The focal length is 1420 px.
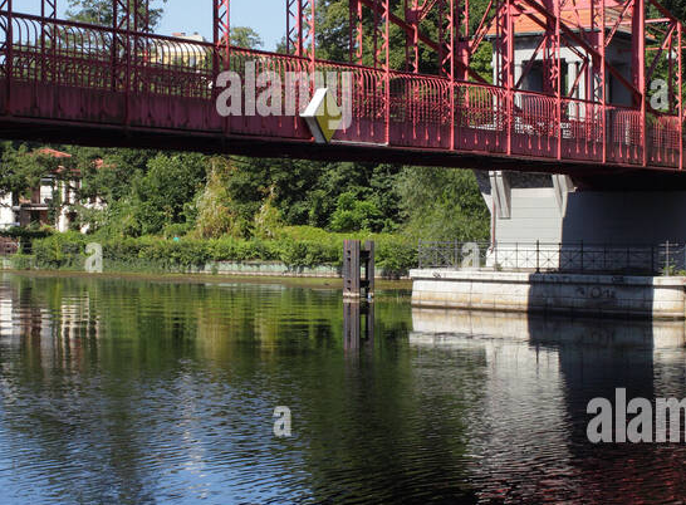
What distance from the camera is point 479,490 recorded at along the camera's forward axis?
22908mm

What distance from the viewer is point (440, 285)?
5886 cm

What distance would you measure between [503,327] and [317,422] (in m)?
23.7

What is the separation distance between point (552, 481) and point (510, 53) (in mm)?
24542

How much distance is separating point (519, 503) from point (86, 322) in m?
33.1

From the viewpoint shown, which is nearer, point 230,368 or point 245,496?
point 245,496

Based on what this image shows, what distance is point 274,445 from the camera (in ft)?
86.8

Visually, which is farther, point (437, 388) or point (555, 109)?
point (555, 109)

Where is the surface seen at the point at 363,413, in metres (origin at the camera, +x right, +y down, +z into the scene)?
(0.43, 3.39, 30.24)

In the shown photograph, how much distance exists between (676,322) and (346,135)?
19.3 meters

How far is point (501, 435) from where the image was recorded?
27994 millimetres

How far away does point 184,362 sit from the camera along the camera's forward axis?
3922 cm

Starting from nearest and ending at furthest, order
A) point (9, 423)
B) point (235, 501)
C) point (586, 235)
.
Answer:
1. point (235, 501)
2. point (9, 423)
3. point (586, 235)

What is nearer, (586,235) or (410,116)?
(410,116)

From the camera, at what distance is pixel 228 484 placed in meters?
22.9

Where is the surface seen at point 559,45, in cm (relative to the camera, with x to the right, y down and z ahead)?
(791, -755, 5179)

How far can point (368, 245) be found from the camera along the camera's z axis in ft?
211

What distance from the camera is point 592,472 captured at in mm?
24432

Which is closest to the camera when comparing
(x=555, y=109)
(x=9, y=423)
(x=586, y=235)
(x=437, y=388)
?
(x=9, y=423)

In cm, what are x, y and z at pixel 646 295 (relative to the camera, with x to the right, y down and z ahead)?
(1078, 151, 5122)

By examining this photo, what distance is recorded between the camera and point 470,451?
26243mm

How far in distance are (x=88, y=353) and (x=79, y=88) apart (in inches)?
592

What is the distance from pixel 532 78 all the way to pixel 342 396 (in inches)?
1167
